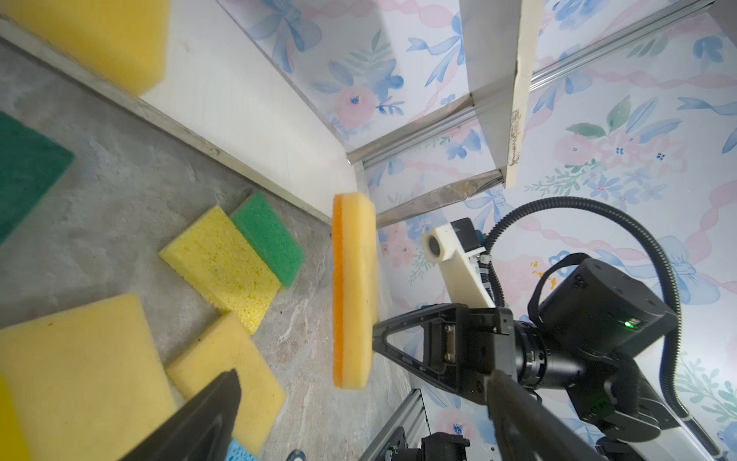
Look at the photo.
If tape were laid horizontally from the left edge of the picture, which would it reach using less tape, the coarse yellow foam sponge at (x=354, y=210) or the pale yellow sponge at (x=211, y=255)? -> the pale yellow sponge
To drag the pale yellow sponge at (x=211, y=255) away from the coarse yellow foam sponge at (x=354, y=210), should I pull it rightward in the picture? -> no
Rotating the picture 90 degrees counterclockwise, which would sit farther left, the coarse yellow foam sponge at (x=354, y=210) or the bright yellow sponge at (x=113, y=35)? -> the bright yellow sponge
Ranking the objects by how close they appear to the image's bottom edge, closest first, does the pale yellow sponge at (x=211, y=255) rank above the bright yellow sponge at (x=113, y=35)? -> yes
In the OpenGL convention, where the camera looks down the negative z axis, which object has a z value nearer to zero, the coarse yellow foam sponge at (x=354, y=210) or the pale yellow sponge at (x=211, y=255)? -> the coarse yellow foam sponge
